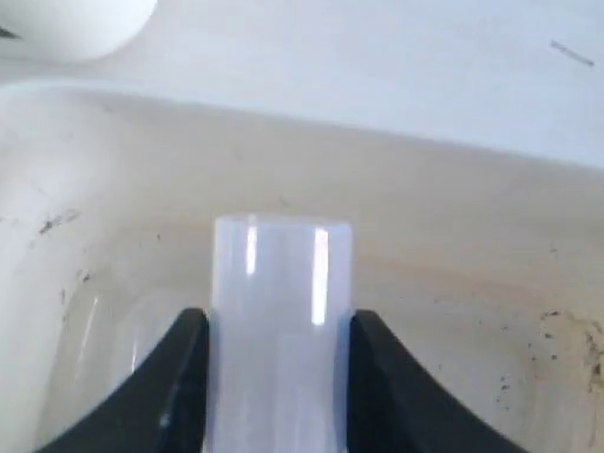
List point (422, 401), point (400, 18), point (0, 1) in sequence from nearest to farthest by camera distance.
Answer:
point (422, 401)
point (0, 1)
point (400, 18)

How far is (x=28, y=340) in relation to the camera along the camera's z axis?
0.802 ft

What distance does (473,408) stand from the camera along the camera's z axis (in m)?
0.256

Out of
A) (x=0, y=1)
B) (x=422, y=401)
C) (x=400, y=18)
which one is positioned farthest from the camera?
(x=400, y=18)

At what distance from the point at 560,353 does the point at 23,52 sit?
10.87 inches

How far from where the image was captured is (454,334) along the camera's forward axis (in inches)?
10.31

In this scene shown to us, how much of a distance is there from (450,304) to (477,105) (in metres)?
0.096

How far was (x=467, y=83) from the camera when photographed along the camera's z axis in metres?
0.281

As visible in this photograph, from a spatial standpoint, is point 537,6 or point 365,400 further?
point 537,6

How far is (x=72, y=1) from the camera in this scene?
22.6cm

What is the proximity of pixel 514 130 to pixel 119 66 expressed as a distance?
0.636 feet

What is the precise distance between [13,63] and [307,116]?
0.148 metres

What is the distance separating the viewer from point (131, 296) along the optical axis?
0.267 m

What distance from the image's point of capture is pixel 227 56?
28.5 cm

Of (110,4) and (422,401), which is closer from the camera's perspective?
(422,401)

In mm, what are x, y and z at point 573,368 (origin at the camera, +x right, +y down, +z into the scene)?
(116, 60, 258)

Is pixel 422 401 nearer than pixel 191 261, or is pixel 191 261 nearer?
pixel 422 401

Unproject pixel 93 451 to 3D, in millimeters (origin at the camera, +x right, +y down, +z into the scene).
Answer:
(-25, 27, 71)

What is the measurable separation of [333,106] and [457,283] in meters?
0.101

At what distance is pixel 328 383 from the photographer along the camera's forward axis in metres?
0.108

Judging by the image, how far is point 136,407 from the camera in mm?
81

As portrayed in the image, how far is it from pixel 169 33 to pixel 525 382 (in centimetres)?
23.2

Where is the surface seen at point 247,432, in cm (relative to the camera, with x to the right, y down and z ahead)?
(-1.0, 3.6, 10.4)
